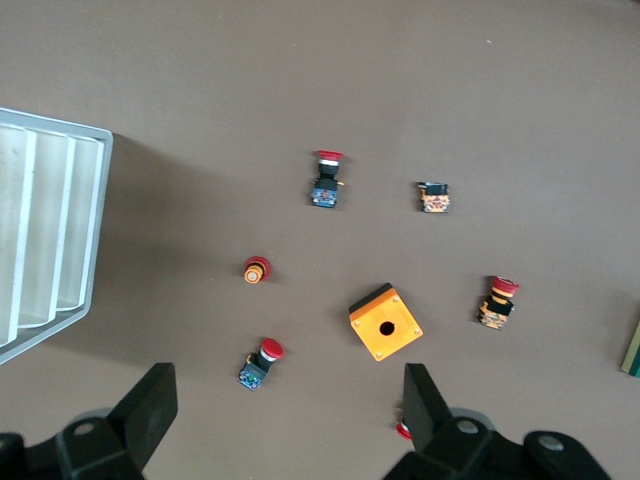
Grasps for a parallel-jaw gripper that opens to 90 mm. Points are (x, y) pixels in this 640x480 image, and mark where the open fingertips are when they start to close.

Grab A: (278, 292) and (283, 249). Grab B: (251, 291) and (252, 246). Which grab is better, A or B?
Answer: B

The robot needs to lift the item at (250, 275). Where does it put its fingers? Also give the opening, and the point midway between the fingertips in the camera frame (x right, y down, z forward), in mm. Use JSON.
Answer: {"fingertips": [[256, 284], [257, 254]], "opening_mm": 46, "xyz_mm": [-99, 38, 583]}

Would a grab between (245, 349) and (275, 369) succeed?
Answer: Yes

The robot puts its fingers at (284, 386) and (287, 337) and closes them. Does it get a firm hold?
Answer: No

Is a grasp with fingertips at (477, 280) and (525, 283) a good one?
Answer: Yes

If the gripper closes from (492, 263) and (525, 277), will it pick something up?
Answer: No

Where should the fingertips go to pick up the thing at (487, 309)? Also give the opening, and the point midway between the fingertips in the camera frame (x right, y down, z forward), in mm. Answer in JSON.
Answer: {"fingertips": [[476, 322], [508, 274]], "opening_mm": 88, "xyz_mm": [261, 84, 596]}

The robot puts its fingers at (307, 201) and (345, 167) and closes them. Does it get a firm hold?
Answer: Yes

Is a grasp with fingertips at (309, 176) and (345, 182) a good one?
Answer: Yes

